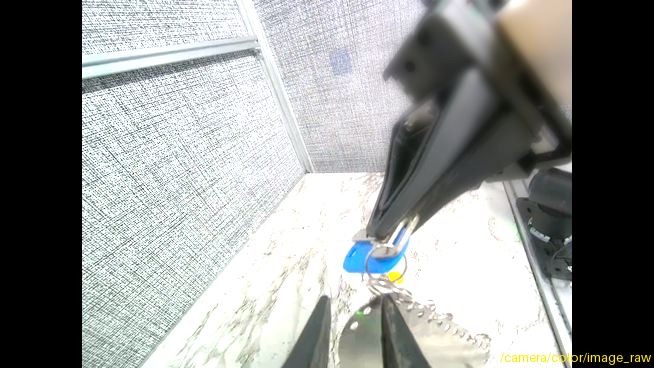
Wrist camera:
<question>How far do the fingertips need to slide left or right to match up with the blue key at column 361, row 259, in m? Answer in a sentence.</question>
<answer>It comes to 0.005 m to the right.</answer>
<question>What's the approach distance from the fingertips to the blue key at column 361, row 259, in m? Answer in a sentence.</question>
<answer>I'd say 0.018 m.</answer>
